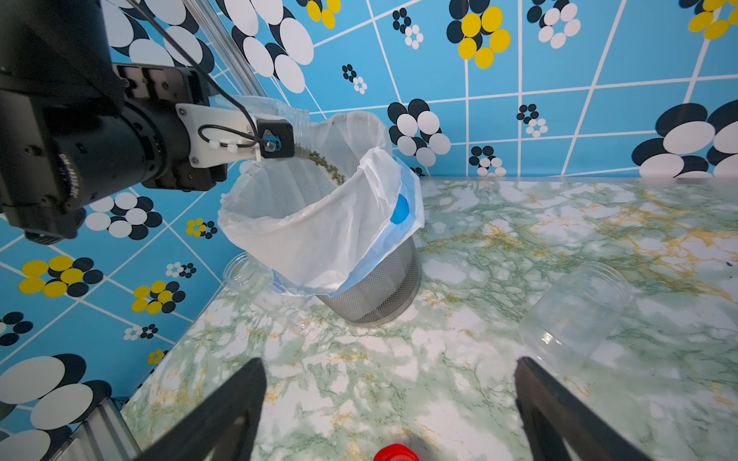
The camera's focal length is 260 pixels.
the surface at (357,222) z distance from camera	0.29 m
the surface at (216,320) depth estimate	0.59 m
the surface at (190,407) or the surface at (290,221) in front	the surface at (290,221)
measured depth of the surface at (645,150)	0.46 m
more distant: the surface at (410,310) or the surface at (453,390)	the surface at (410,310)
